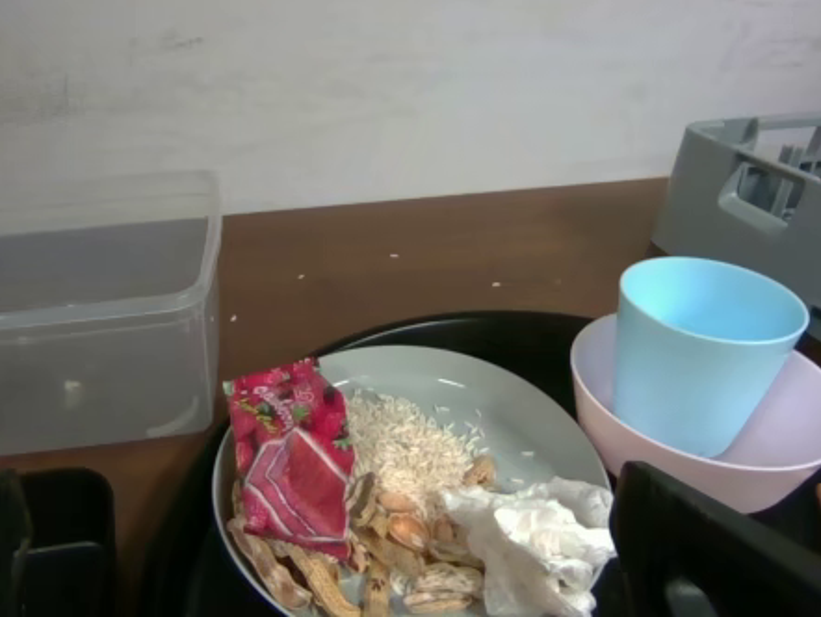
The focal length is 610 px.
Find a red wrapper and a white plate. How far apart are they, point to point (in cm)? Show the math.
Red wrapper: at (288, 413), depth ≈ 28.9 cm
White plate: at (535, 441), depth ≈ 32.1 cm
Difference across the image ≈ 13.2 cm
Depth difference = 32.1 − 28.9 = 3.2 cm
Straight-line distance = √(difference across the image² + depth difference²) = √(13.2² + 3.2²) = 13.6 cm
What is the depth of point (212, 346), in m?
0.329
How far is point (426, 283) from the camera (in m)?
0.483
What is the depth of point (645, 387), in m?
0.291
